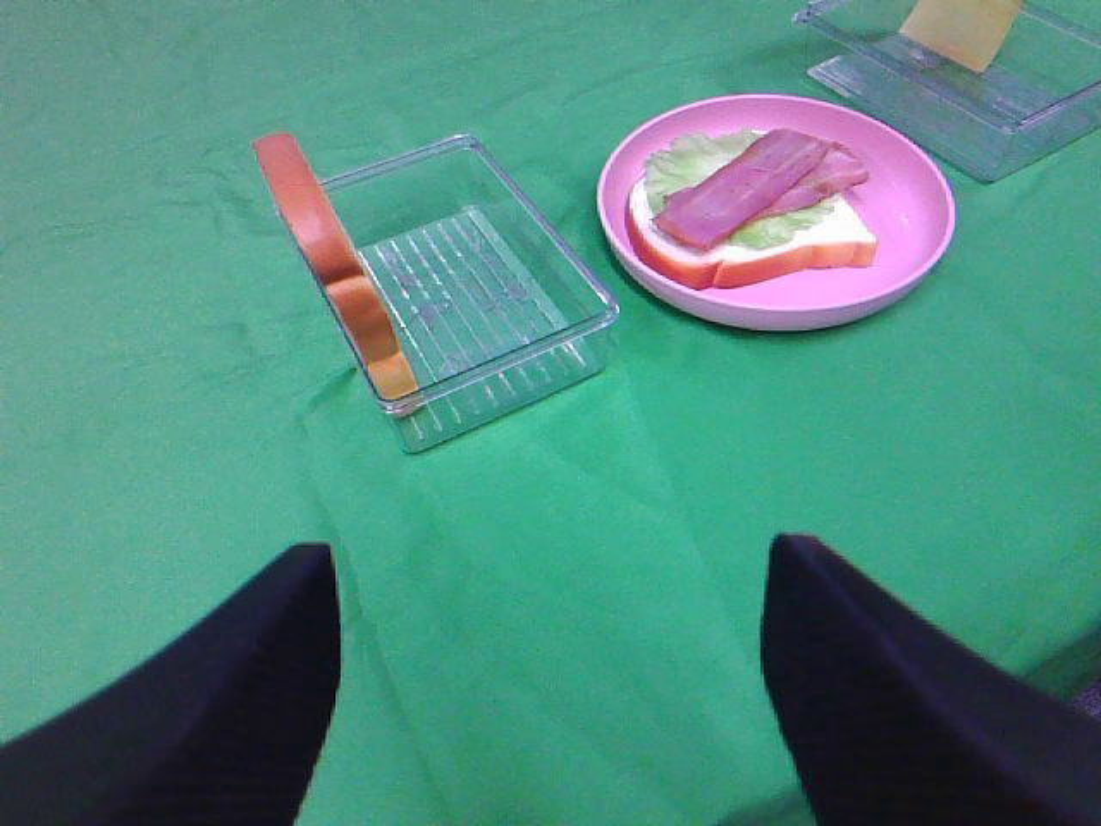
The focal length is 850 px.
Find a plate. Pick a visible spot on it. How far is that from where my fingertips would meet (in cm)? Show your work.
Where the fingertips would meet: pixel (546, 598), depth ≈ 12.1 cm
Plate: pixel (904, 202), depth ≈ 53.3 cm
Forward = object depth - fingertip depth = 53.3 - 12.1 = 41.2 cm
Right of the fingertips ≈ 22.3 cm
Down from the fingertips ≈ -13.9 cm
Distance = √(forward² + right² + down²) = √(41.2² + 22.3² + (-13.9)²) = 48.9 cm
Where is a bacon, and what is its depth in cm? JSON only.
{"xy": [701, 214], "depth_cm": 50.2}
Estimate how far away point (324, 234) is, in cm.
37.0
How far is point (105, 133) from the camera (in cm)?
66.1
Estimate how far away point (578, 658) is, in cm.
36.7
